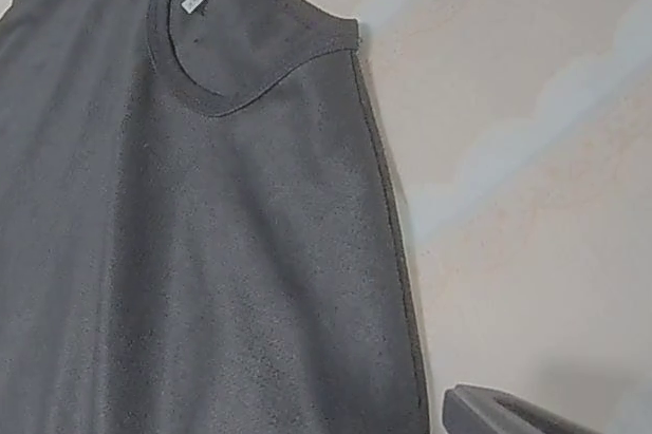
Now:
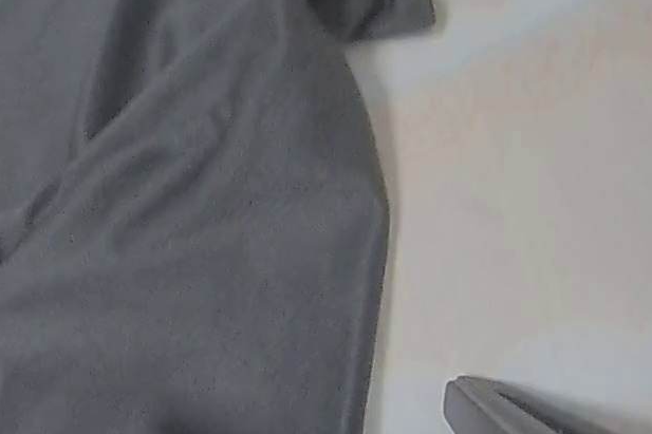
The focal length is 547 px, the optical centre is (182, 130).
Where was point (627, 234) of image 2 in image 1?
[579, 364]
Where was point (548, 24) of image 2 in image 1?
[492, 192]
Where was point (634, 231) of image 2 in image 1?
[584, 360]
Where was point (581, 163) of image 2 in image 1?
[536, 311]
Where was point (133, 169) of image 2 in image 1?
[175, 363]
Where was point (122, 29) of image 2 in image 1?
[130, 225]
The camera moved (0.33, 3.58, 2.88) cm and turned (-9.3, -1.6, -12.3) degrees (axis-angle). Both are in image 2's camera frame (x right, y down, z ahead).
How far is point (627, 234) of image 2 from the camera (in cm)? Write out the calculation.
Match in image 1: (579, 364)
Lens distortion: too large to triangulate
Depth ~ 7.9 cm
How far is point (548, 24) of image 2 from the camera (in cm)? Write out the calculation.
Match in image 1: (492, 192)
Lens distortion: too large to triangulate
Depth ~ 10.6 cm
